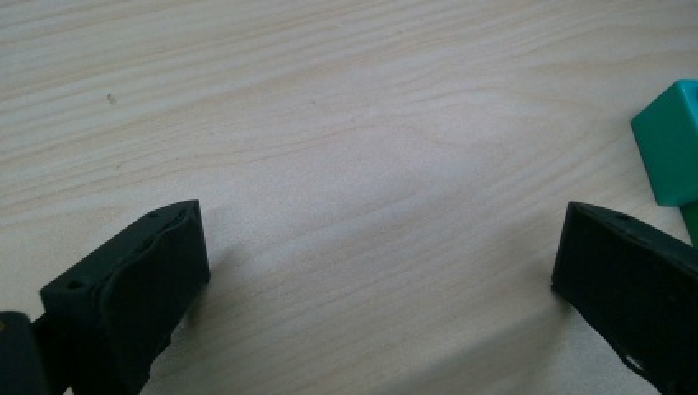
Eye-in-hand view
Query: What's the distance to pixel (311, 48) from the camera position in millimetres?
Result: It's roughly 134 mm from the lens.
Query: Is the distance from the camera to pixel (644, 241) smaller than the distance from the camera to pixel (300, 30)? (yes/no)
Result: yes
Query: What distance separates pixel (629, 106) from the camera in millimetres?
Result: About 121 mm.
